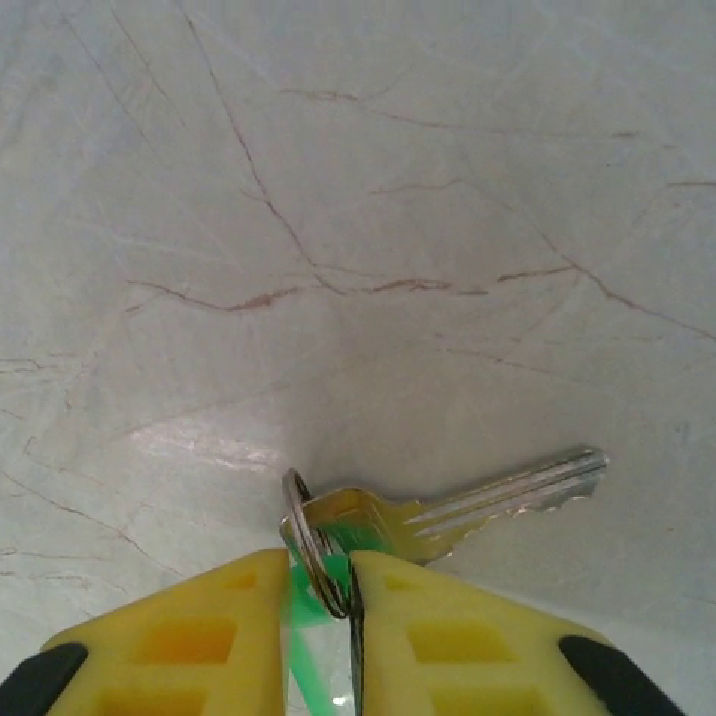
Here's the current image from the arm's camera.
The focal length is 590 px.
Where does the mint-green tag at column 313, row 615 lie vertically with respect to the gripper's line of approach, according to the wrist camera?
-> down: 0.015 meters
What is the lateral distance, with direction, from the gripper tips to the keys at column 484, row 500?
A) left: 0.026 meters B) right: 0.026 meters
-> B) right: 0.026 meters
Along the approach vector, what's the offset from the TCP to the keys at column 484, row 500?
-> 0.006 meters
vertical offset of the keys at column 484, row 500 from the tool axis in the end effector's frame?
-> up: 0.011 meters
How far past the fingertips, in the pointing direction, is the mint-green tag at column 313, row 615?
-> 0.006 meters
